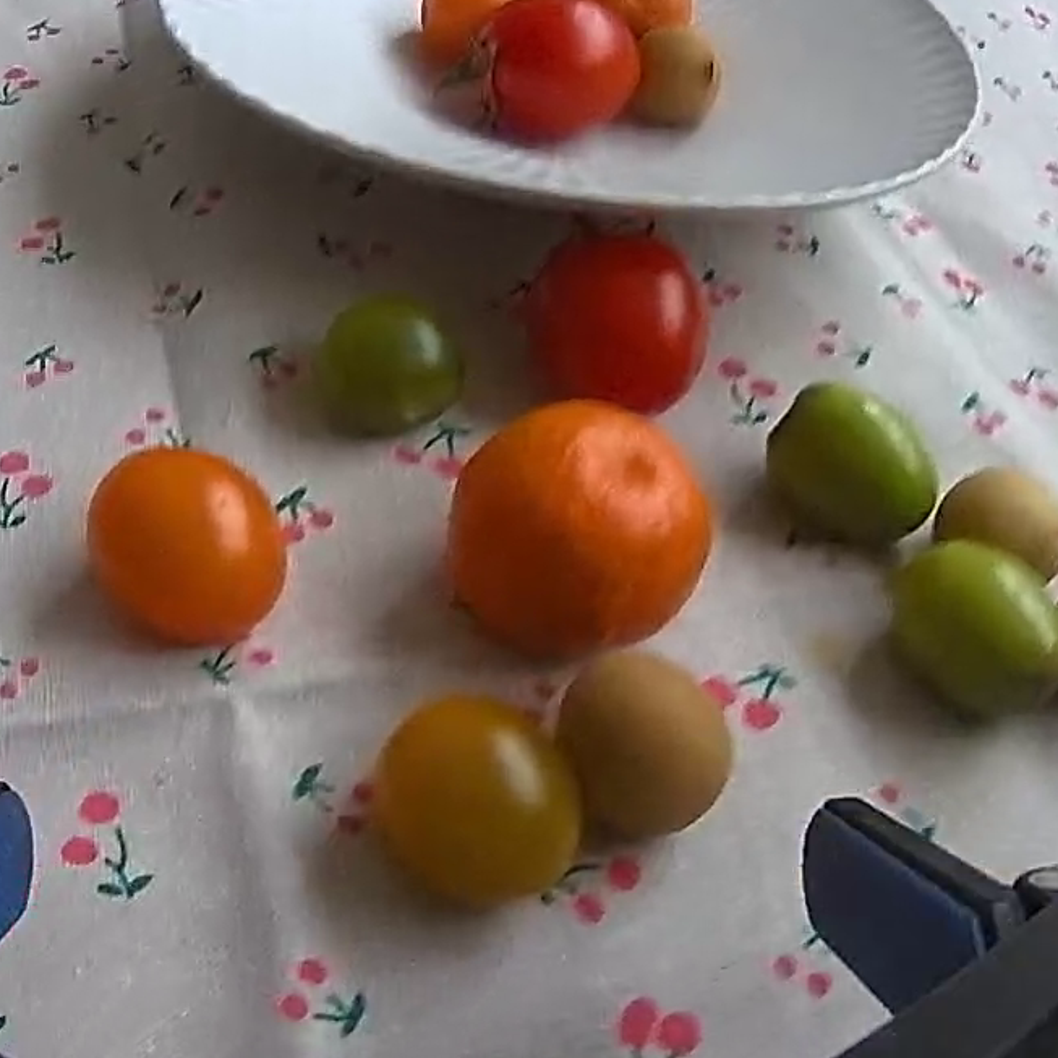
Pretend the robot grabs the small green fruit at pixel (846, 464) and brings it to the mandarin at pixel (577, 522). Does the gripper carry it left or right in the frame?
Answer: left
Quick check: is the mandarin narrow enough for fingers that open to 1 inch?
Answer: nope
